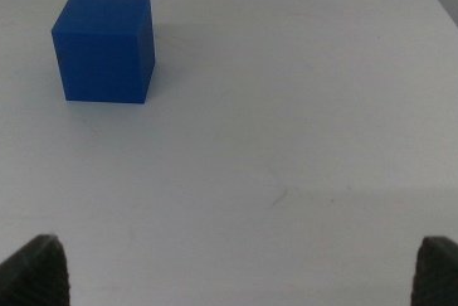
How far must I push the gripper forward so the fingertips line up with the blue cube, in mm? No need to be exact. Leave out the unit.
Answer:
234
Please report the left/right offset of the blue cube from the gripper. Report lengths in mm. No need to be exact. Leave out the unit. Use signs: + is right.
Answer:
-72
